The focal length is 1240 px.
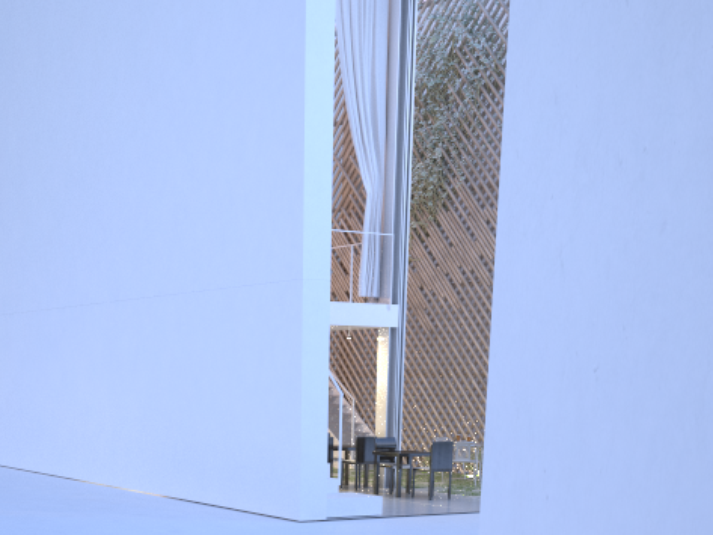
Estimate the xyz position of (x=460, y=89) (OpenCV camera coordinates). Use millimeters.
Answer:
(902, -1412, 12718)

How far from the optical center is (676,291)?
2799mm

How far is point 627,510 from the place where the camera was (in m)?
2.83

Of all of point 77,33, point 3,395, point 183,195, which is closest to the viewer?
point 183,195

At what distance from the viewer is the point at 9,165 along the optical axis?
1218cm

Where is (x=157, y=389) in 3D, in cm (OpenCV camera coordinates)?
(-145, 81, 957)

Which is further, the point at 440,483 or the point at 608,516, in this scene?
the point at 440,483

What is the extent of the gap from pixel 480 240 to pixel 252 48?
4.34 m

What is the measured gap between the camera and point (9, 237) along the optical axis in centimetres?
1222

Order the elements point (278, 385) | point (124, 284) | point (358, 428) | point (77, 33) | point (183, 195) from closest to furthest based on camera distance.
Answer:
1. point (278, 385)
2. point (183, 195)
3. point (124, 284)
4. point (77, 33)
5. point (358, 428)

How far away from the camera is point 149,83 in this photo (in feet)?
31.9

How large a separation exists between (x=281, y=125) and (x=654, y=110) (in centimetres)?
540

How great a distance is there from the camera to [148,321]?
9.71 metres

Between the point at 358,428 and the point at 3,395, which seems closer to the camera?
the point at 3,395

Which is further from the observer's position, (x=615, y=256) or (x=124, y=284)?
(x=124, y=284)

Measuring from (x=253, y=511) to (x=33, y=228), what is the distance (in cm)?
438

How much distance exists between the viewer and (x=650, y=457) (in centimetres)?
279

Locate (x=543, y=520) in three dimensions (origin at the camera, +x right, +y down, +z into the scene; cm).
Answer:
(46, 56, 305)

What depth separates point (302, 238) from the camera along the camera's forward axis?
794 cm

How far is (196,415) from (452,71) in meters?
5.03

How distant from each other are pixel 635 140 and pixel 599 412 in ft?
1.75

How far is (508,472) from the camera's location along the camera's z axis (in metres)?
3.17

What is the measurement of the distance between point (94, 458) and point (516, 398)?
793cm
